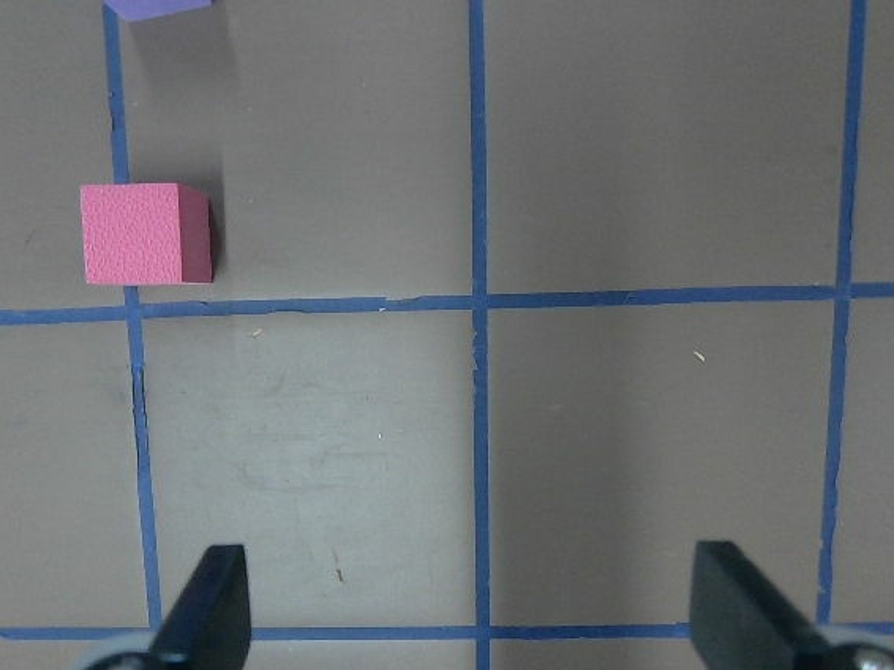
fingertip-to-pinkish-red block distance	36 centimetres
